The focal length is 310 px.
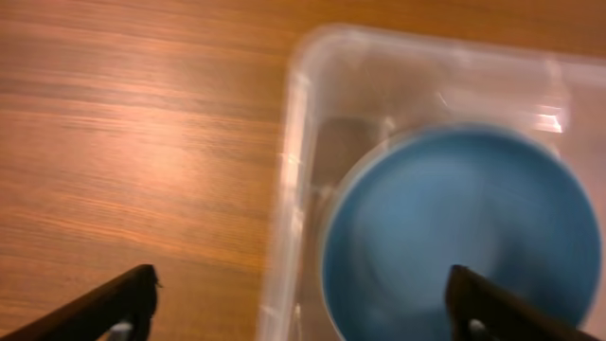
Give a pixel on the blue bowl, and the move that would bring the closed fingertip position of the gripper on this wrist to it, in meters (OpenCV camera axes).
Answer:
(454, 236), offset (0.136, 0.025, 0.179)

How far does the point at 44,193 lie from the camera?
295mm

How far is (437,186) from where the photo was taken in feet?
0.875

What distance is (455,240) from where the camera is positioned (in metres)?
0.275

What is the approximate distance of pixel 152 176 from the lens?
0.975ft

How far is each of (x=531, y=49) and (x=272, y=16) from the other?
26.4cm

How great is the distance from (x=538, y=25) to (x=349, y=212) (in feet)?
0.898

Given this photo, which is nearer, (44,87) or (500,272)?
(500,272)

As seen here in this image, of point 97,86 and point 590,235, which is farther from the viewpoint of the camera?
point 97,86

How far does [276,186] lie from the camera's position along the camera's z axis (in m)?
0.299

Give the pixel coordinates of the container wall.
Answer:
(288, 189)

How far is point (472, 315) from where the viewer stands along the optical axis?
81 mm

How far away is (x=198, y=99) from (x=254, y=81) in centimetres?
5.7

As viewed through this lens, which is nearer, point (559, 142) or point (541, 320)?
point (541, 320)

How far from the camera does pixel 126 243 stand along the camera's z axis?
0.294 meters

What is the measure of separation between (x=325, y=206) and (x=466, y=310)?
8.53 inches

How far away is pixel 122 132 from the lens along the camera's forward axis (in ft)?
0.978

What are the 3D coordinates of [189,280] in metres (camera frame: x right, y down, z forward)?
(-0.110, 0.105, 0.294)

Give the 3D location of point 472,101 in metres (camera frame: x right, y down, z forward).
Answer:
(0.167, -0.069, 0.304)
